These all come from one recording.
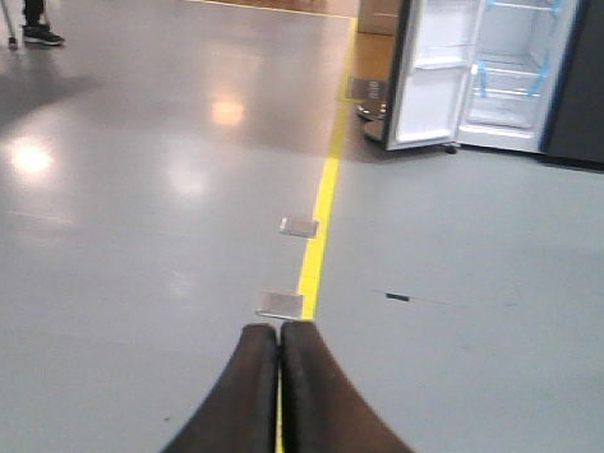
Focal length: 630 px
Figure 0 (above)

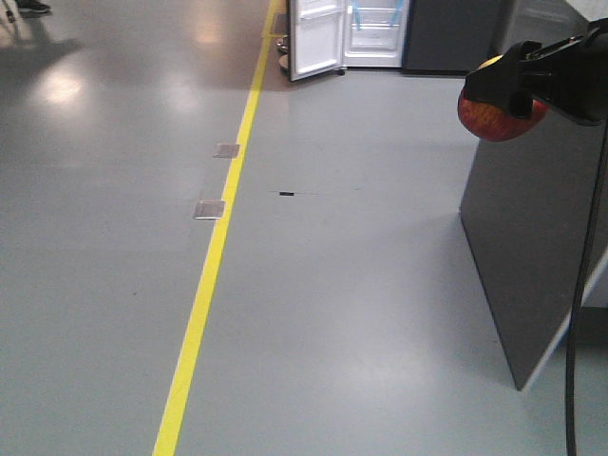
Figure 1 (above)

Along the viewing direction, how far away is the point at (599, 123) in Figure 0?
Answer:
8.9 feet
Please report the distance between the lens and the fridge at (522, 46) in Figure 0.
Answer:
10.1 feet
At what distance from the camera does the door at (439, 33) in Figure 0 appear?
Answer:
8.1 feet
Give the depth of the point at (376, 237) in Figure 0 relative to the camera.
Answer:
6.8 feet
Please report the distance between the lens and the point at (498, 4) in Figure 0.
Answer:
9.4 feet
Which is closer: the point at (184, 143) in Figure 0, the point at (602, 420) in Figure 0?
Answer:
the point at (602, 420) in Figure 0
